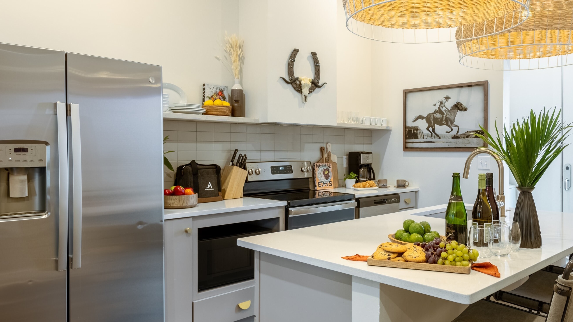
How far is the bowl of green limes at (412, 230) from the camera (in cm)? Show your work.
Edge pixels: (396, 231), (439, 236)
Physical span ≈ 17.7 cm
Apparent span = sqrt((439 - 396)^2 + (236 - 231)^2) = 43 px
Focal length ≈ 460 px
Depth = focal length * physical span / apparent span = 460 * 17.7 / 43 = 189.3 cm
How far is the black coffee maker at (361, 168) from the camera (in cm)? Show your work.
Edge pixels: (361, 151), (361, 182)
Physical span ≈ 31.6 cm
Apparent span = 182 - 151 = 31 px
Depth = focal length * physical span / apparent span = 460 * 31.6 / 31 = 468.9 cm
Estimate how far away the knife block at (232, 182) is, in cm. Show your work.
Edge pixels: (233, 165), (233, 198)
Physical span ≈ 25.6 cm
Apparent span = 198 - 165 = 33 px
Depth = focal length * physical span / apparent span = 460 * 25.6 / 33 = 356.8 cm
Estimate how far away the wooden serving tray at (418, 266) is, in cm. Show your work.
Edge pixels: (367, 261), (470, 270)
Physical span ≈ 34.6 cm
Apparent span = sqrt((470 - 367)^2 + (270 - 261)^2) = 103 px
Depth = focal length * physical span / apparent span = 460 * 34.6 / 103 = 154.5 cm
